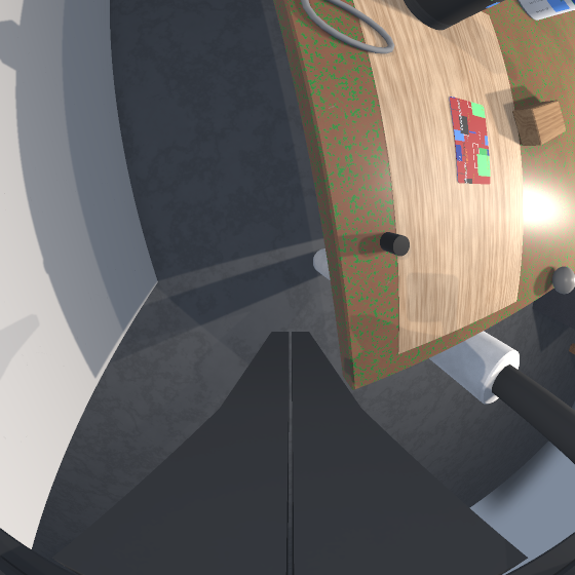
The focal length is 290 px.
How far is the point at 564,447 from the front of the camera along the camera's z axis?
176 millimetres

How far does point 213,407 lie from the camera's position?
3.565ft

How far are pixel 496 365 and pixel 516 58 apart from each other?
1.345 feet

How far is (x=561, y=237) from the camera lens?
0.983 ft

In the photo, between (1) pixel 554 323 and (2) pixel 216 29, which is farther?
(1) pixel 554 323

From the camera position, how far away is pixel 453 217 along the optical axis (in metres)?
0.234

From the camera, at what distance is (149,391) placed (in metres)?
1.000

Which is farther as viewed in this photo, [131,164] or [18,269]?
[131,164]

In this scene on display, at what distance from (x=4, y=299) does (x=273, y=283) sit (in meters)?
0.826

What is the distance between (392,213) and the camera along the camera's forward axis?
219mm

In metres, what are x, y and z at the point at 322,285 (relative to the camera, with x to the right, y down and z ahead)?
(0.128, -0.006, 1.034)

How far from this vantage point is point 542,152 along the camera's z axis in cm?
24.4

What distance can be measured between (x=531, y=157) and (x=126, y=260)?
0.820 meters

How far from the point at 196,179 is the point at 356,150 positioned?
0.748 m

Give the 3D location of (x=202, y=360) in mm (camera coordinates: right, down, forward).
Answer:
(-315, 273, 1013)

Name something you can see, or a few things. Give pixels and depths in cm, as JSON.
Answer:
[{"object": "card", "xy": [470, 142], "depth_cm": 21.5}, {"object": "block", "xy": [539, 122], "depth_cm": 19.5}, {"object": "ball", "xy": [564, 279], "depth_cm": 28.6}, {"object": "cap", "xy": [394, 243], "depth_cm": 20.5}]

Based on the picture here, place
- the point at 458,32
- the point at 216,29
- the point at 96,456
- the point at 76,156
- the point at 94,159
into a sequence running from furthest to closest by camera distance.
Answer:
the point at 96,456, the point at 216,29, the point at 94,159, the point at 76,156, the point at 458,32

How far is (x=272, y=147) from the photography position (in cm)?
84.6
